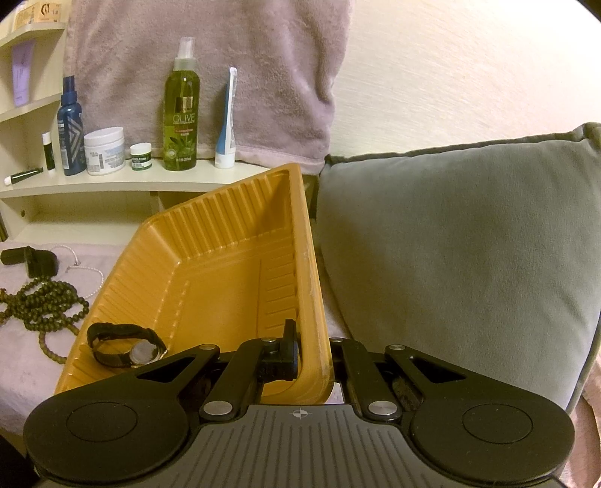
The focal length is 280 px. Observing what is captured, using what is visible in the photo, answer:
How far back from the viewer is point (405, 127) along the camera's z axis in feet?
1.363

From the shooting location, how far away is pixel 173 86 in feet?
0.891

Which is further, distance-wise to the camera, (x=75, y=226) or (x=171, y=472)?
(x=75, y=226)

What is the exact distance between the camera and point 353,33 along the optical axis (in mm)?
314

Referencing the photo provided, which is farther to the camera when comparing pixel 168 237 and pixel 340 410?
pixel 168 237

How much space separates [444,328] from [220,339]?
0.168m

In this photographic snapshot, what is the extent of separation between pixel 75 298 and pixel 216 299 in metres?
0.183

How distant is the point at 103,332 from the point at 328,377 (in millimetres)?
172

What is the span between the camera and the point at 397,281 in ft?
0.752

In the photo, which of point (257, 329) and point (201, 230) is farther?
point (201, 230)

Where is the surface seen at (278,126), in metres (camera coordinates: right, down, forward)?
(-0.031, -0.177, 0.355)

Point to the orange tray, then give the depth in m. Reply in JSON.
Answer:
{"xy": [225, 240], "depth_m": 0.303}

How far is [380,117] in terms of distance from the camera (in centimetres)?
40.3

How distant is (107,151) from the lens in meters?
0.288

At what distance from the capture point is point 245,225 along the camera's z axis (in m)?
0.304

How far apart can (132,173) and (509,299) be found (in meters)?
0.426

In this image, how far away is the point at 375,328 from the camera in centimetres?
24.8

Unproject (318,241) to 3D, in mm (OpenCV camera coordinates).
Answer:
(22, -20, 372)
